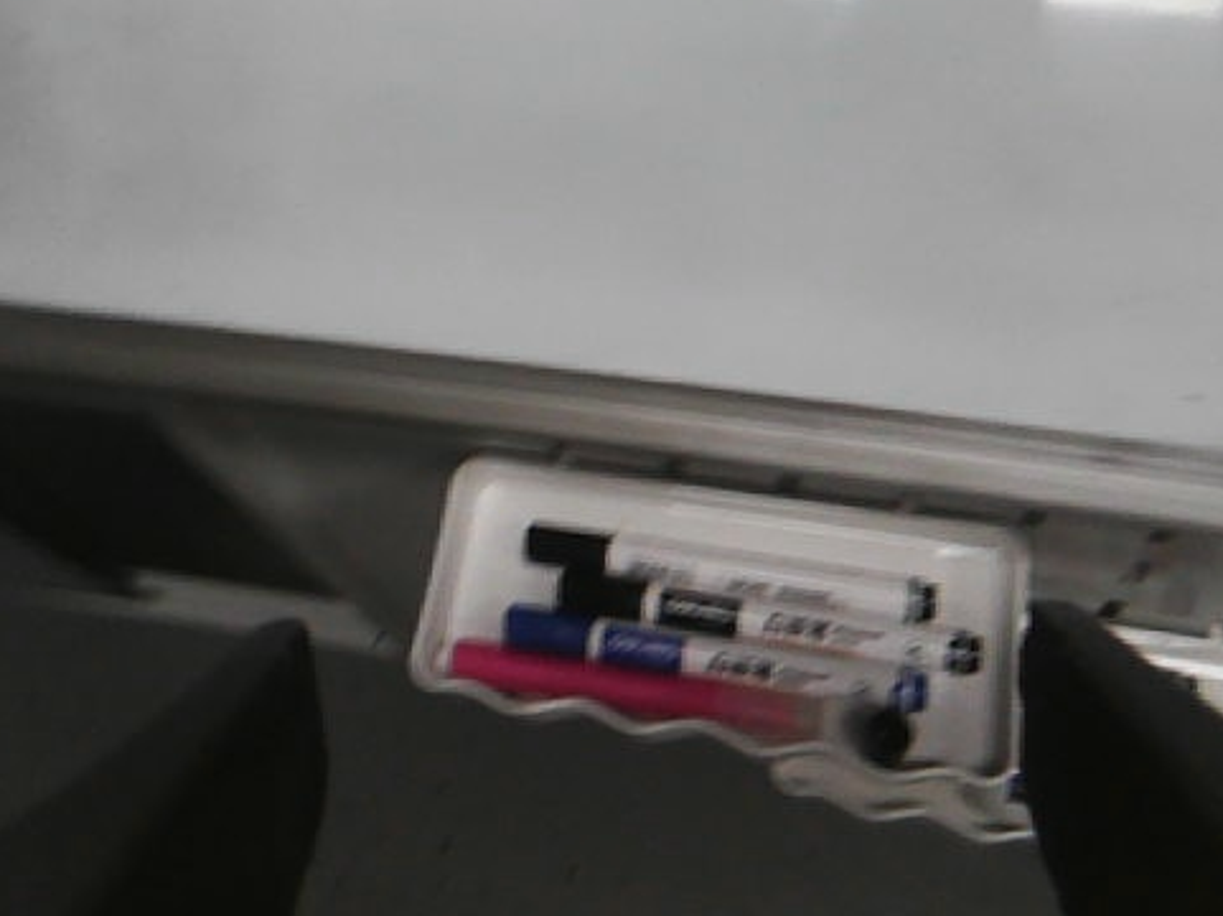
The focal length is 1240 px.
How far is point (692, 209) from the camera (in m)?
0.276
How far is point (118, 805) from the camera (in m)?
0.081
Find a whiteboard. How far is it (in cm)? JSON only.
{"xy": [997, 100], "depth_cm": 25.5}
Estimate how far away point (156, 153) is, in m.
0.297
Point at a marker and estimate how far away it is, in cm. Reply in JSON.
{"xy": [692, 566], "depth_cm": 42.9}
